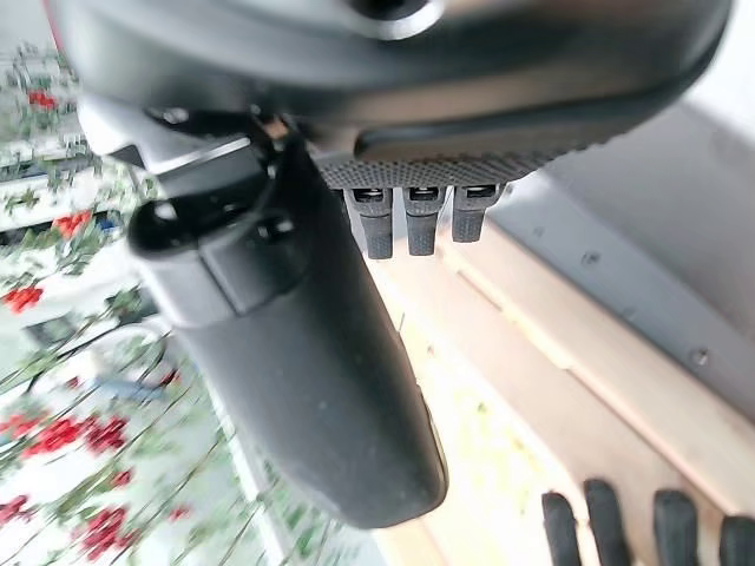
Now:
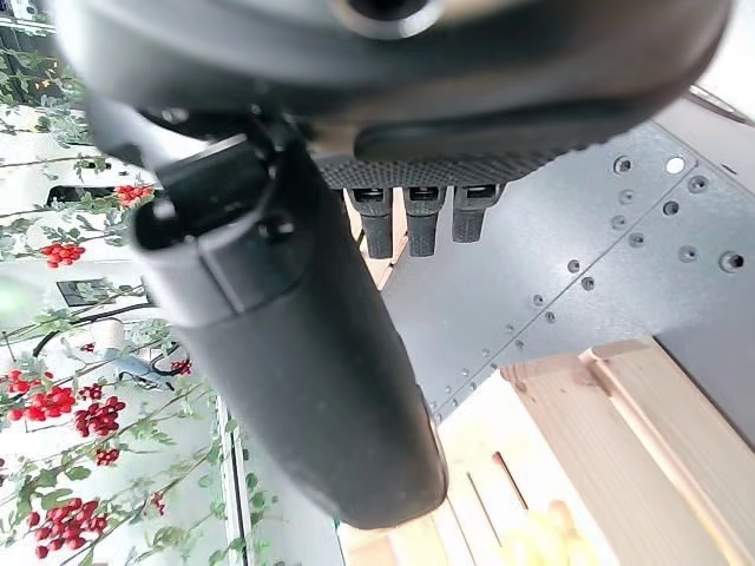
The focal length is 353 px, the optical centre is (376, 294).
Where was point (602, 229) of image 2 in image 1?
hidden
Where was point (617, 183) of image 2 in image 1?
hidden
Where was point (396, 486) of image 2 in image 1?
on the gripper
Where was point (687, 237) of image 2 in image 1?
hidden
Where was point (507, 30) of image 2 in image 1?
on the gripper
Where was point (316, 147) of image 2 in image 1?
on the gripper
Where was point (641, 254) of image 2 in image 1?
hidden
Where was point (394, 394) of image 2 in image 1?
on the gripper
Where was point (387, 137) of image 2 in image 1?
on the gripper
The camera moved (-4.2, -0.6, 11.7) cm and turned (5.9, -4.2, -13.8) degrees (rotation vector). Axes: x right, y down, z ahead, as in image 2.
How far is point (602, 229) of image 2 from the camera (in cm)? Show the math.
Same point in image 1: hidden, so can't triangulate
Estimated depth ≈ 26.7 cm
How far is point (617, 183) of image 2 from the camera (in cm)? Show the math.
Same point in image 1: hidden, so can't triangulate
Estimated depth ≈ 25.5 cm
